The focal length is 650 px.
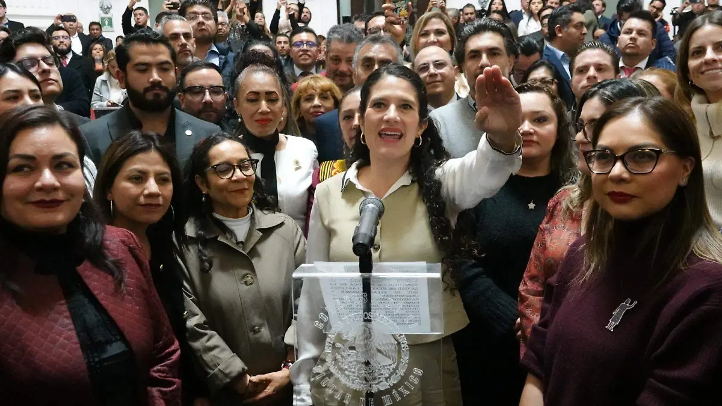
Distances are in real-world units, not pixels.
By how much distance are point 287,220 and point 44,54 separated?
1.74 meters

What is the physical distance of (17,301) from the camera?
1525 millimetres

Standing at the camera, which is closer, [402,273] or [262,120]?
[402,273]

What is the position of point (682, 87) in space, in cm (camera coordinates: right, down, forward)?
(126, -45, 254)

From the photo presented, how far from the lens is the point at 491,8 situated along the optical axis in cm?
781

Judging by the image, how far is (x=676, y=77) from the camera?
8.77 ft

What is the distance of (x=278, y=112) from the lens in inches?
120

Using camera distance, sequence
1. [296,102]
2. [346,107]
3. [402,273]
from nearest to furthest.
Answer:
[402,273]
[346,107]
[296,102]

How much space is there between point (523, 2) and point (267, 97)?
6.48m

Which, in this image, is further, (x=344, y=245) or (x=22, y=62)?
(x=22, y=62)

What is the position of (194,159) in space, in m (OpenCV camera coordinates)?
(-0.62, -0.16, 2.40)

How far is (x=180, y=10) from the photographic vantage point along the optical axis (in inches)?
197

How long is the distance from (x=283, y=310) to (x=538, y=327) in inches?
38.2

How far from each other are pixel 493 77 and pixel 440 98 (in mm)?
1727

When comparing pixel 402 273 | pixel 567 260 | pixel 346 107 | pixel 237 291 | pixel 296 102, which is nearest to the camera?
pixel 402 273

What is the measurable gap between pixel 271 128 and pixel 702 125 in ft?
5.85

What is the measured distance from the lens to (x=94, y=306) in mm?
1645

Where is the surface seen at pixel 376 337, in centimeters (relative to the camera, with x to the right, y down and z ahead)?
(3, 27, 130)

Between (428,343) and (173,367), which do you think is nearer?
(428,343)

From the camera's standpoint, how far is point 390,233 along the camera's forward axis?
5.83 ft

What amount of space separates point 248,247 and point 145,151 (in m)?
0.47

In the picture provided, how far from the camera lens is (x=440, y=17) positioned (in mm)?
4055

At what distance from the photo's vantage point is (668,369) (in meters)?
1.19
